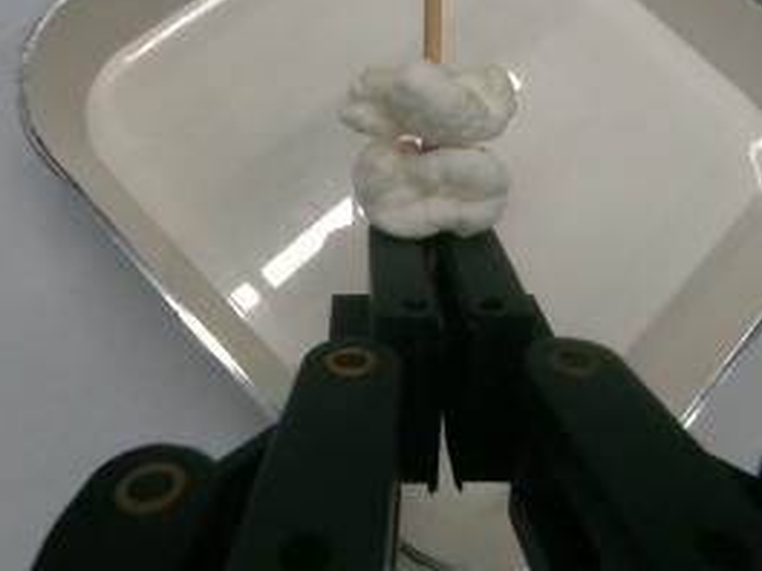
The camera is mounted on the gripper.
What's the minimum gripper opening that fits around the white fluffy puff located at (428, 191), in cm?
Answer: 1.3 cm.
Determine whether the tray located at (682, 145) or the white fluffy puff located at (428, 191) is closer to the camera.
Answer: The white fluffy puff.
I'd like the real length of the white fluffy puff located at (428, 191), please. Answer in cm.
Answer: 2.5 cm.
